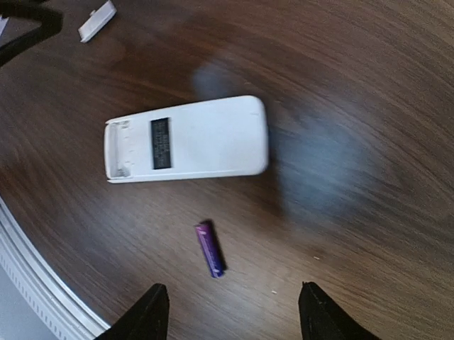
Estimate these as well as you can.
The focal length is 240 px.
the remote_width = 52 mm
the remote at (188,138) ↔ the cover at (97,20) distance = 195 mm
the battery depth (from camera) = 171 mm
